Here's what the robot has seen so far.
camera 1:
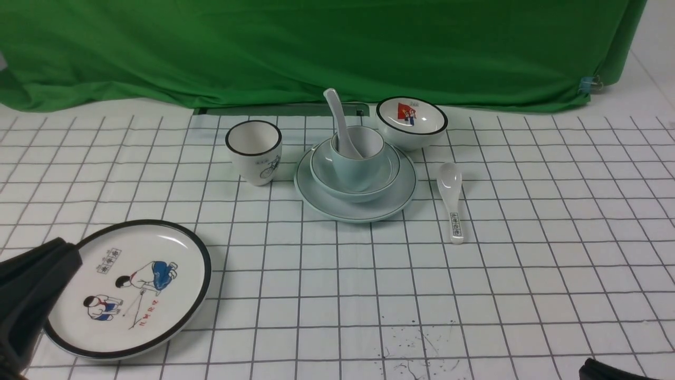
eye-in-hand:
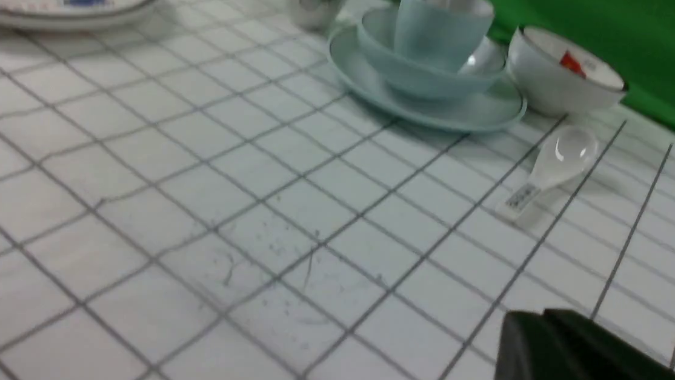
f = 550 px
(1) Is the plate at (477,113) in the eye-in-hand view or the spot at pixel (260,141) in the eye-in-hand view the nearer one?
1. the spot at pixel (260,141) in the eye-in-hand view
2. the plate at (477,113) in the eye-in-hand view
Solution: 1
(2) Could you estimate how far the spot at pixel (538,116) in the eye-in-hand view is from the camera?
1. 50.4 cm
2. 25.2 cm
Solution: 1
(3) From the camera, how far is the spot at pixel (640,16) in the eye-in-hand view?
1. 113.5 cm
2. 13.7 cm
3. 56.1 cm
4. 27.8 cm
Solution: 3
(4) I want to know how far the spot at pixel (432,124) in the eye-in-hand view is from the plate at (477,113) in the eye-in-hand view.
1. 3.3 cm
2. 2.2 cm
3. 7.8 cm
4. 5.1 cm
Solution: 4
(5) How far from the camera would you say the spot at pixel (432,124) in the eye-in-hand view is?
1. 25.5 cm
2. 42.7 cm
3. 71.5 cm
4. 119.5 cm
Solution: 2
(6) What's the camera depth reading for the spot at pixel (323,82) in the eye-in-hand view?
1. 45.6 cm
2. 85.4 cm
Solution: 1
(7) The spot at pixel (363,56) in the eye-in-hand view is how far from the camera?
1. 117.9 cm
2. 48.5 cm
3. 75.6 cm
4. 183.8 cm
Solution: 2
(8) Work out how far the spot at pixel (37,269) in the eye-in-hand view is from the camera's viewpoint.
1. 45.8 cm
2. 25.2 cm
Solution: 2
